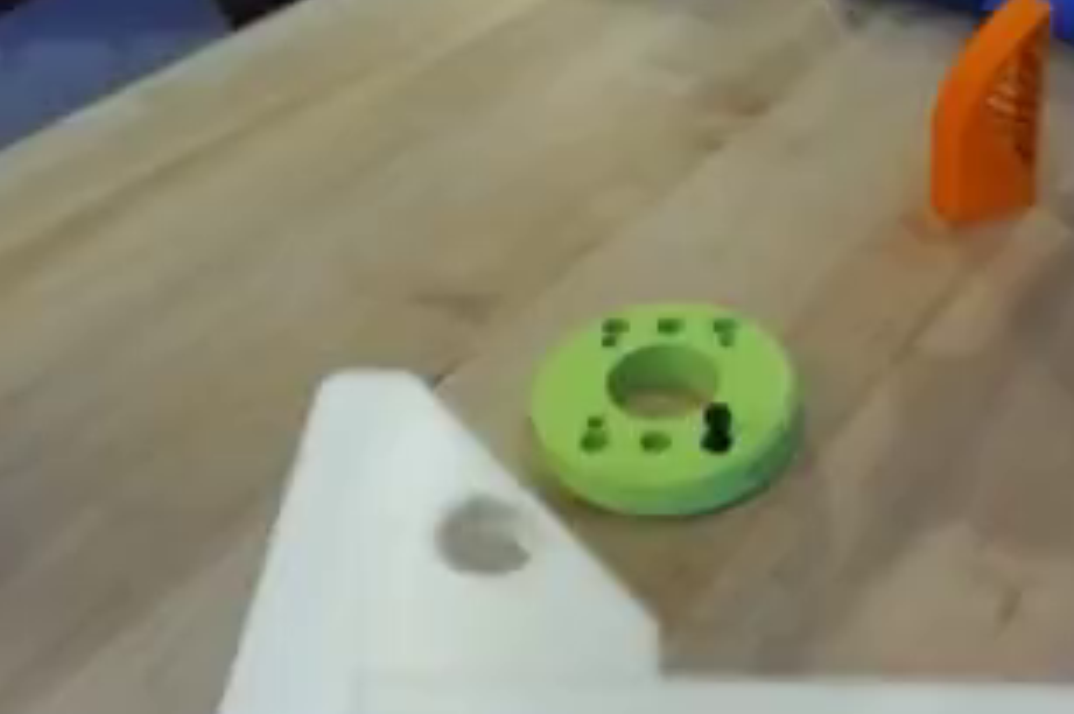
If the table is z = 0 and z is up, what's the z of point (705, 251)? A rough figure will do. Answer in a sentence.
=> Its height is 0 inches.
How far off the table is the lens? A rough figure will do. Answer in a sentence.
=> The camera is at 12 inches.
